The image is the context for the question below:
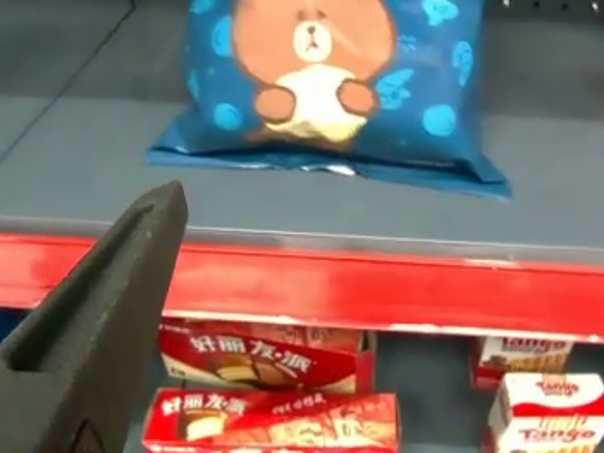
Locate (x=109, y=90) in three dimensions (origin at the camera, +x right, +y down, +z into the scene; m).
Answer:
(-0.124, -0.089, 0.383)

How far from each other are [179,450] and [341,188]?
0.327 m

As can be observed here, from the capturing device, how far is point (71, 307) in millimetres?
91

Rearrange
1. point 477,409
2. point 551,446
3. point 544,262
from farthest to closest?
point 477,409
point 551,446
point 544,262

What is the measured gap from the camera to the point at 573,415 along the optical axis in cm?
46.4

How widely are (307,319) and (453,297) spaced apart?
0.072 metres

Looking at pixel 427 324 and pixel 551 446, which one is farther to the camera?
pixel 551 446

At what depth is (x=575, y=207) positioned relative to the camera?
277 millimetres

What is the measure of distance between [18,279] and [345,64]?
0.636 feet

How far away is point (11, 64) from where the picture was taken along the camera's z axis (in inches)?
16.34

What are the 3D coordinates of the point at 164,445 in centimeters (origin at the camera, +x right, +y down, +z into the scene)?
(-11.6, 18.9, 50.6)

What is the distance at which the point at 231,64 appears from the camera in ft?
0.891

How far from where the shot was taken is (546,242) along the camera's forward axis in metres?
0.260

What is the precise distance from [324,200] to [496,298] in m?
0.098

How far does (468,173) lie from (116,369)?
230 millimetres

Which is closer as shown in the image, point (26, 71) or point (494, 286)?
point (494, 286)

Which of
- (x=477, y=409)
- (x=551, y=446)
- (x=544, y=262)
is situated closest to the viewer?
(x=544, y=262)

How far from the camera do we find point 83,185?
1.026ft

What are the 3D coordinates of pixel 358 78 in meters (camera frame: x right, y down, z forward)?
(0.027, -0.068, 0.258)

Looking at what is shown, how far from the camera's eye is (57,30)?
448 mm

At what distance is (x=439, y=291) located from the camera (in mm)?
265

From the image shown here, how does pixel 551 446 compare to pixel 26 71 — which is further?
pixel 551 446

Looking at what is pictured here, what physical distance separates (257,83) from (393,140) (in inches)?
2.76
